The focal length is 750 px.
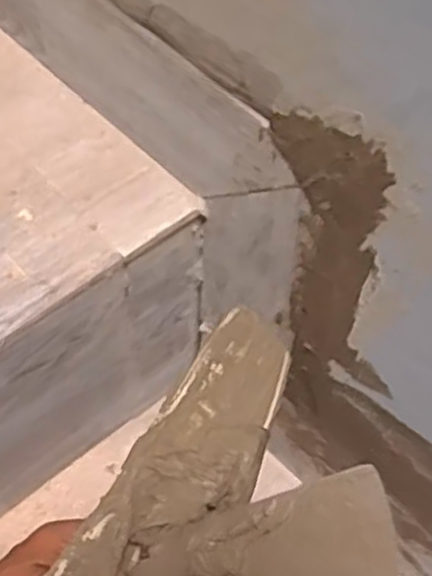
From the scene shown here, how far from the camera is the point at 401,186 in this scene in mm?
330

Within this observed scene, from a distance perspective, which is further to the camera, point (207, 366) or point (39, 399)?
point (39, 399)

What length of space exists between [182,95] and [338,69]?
4.43 inches

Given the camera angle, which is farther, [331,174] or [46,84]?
[46,84]

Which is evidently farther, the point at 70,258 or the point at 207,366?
the point at 70,258

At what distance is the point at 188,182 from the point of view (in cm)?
45.3

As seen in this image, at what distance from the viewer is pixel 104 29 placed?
0.434 meters

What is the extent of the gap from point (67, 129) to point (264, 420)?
22.2 centimetres

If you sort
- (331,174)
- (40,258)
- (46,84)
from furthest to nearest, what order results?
1. (46,84)
2. (40,258)
3. (331,174)

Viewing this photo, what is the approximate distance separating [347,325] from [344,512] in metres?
0.134

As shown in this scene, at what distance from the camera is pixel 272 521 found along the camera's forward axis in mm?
299

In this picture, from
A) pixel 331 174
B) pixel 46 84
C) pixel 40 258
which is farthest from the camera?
pixel 46 84

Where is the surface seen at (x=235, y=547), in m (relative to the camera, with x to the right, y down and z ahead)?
(0.008, 0.109, 0.301)

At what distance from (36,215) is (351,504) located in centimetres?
25.0

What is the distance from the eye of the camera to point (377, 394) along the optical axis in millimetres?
424

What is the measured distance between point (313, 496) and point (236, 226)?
0.609 ft

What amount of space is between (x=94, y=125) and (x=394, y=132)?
0.222m

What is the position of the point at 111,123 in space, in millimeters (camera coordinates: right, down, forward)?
(-64, -96, 477)

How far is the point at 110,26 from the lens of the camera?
0.429 metres

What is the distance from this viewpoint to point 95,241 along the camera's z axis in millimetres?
432

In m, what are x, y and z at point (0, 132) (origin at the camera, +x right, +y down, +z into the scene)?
(-0.132, -0.091, 0.475)

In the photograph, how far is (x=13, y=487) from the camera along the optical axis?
511 millimetres

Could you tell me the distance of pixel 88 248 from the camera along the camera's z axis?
42.9 cm
